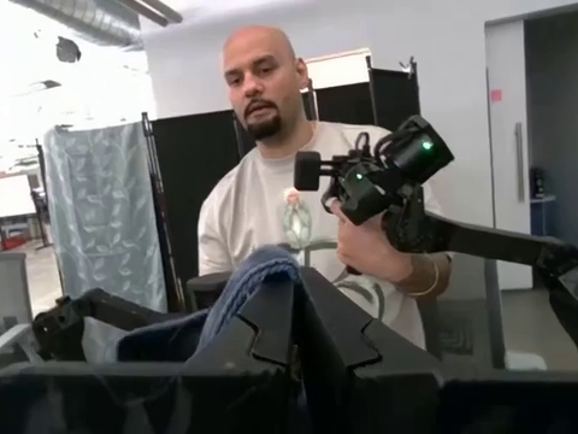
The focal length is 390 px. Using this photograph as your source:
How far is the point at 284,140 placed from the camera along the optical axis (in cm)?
76.4

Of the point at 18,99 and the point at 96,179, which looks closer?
the point at 96,179

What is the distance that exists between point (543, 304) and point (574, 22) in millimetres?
2195

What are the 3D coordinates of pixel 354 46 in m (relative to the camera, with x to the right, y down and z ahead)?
(0.554, -1.454, 3.377)

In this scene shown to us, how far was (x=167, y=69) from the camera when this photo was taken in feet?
11.72

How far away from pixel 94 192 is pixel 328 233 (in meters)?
2.16

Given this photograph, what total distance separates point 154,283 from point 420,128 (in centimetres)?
246.4

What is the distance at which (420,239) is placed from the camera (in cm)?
49.6

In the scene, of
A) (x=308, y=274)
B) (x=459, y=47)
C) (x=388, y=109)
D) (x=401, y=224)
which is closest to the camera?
(x=308, y=274)

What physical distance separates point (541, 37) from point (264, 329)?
422.3 cm

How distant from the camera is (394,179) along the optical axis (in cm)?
48.1

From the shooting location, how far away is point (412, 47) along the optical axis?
334.0 centimetres

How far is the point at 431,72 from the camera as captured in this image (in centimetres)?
336.2

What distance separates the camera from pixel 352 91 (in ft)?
6.84

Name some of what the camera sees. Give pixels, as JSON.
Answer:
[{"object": "person", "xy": [294, 206]}]

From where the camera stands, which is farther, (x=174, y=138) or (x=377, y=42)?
(x=377, y=42)

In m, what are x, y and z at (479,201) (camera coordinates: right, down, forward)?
(1.667, -0.131, 3.533)

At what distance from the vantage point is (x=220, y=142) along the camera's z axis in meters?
2.48
